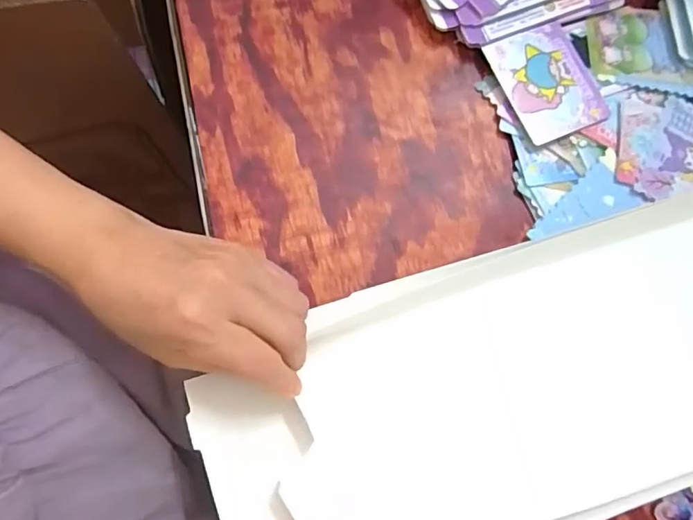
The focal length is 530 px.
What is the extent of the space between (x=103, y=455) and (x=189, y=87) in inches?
9.73

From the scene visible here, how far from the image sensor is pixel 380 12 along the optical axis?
38.6 centimetres

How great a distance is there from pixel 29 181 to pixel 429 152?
0.25 meters

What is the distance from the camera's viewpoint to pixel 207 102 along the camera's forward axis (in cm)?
36.6

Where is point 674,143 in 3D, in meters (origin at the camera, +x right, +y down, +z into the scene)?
(0.232, -0.082, 0.371)

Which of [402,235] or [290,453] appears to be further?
[402,235]

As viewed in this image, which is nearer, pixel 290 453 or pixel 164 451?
pixel 290 453

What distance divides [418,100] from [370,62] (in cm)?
4.6

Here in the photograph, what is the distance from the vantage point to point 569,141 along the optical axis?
367 millimetres

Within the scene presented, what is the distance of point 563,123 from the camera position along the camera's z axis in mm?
366

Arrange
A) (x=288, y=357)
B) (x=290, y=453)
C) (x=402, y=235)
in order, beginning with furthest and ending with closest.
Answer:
(x=402, y=235), (x=290, y=453), (x=288, y=357)

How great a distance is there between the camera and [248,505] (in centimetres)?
30.3

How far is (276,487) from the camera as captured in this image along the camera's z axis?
0.31 metres

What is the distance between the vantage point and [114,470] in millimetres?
321

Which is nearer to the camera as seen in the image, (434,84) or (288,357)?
(288,357)

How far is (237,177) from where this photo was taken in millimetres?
357

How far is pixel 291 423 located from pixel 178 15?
295 mm

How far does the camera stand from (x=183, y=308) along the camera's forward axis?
0.25 meters

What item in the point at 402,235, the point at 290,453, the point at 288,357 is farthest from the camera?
the point at 402,235

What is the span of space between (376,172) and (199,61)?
5.82 inches

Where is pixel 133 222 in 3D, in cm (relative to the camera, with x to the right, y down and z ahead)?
(-12.0, -2.1, 29.6)

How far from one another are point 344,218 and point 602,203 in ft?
0.58

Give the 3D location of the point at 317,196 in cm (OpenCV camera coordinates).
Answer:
(-2.0, -4.3, 35.9)
